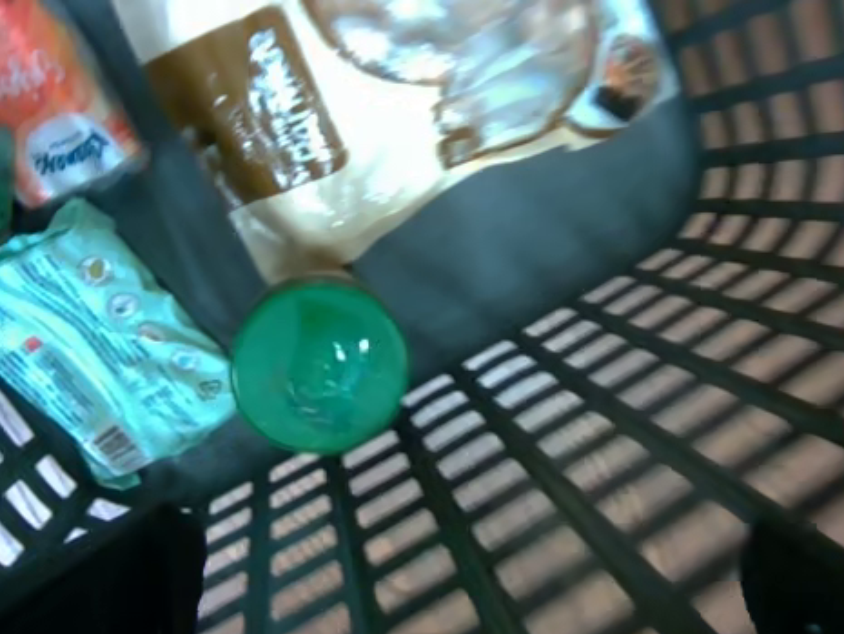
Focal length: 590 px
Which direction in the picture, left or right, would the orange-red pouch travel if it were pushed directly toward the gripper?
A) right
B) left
A
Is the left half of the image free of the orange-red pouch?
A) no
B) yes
A
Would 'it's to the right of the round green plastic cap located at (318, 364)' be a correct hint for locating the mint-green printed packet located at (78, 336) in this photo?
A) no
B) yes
A
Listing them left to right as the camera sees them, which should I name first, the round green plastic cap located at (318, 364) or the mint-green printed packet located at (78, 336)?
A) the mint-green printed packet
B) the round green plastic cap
A
